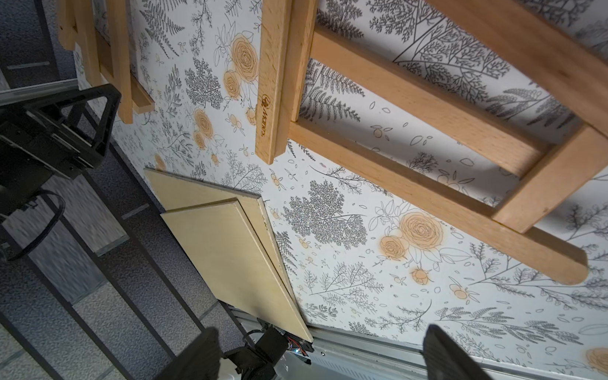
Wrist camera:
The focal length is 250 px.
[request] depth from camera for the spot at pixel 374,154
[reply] 19.7 cm
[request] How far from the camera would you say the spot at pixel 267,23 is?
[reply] 17.1 cm
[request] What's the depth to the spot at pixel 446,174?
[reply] 18.5 cm
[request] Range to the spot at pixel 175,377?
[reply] 6.9 cm
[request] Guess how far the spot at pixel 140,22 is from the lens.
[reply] 36.2 cm
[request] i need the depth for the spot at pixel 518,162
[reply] 13.9 cm
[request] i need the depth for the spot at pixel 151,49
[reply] 37.6 cm
